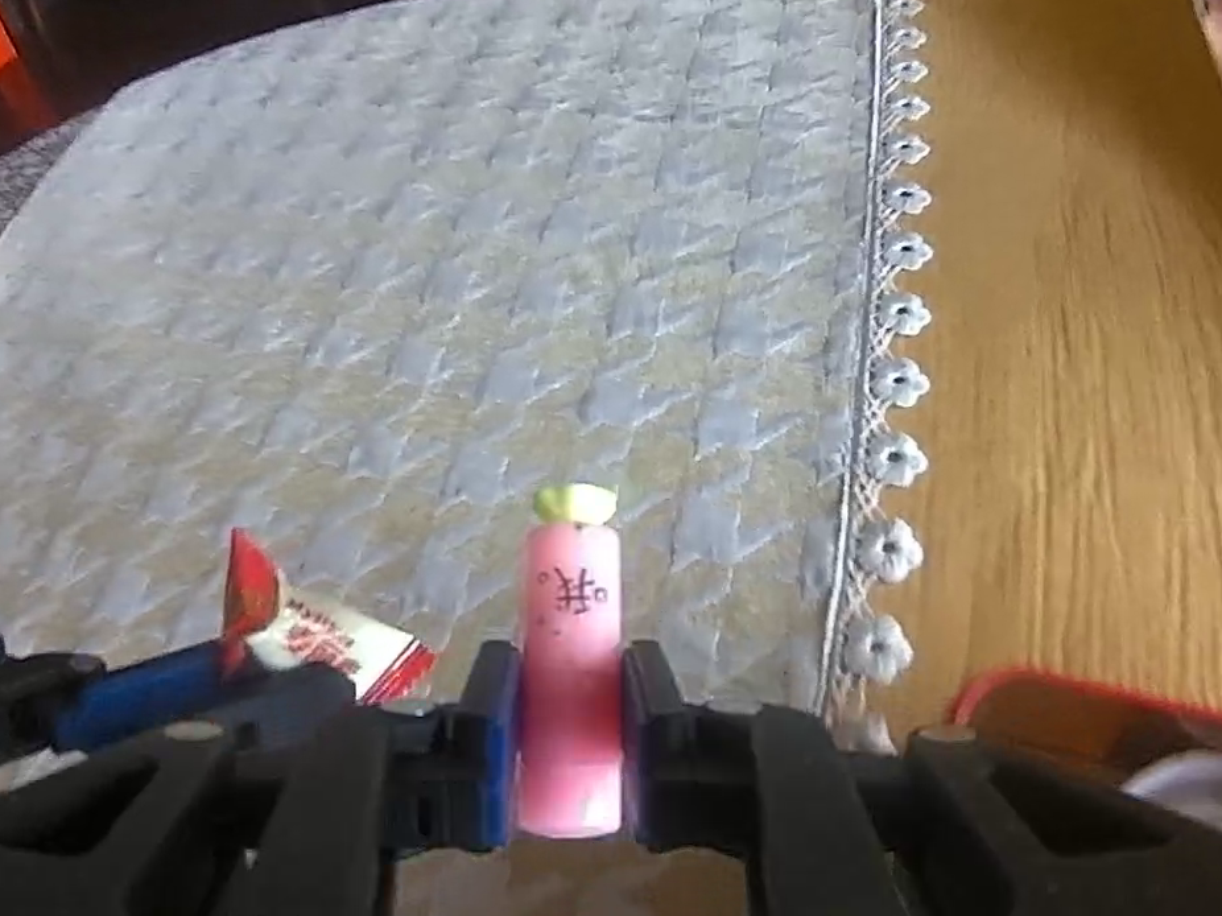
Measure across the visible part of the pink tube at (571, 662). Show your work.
Physical size ≈ 4.7 cm
Edges: (568, 837), (575, 524)
Size in the image = √((575 − 568)² + (837 − 524)²) = 313 px
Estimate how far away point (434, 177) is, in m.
0.478
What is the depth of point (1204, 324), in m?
0.335
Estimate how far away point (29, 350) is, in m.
0.465
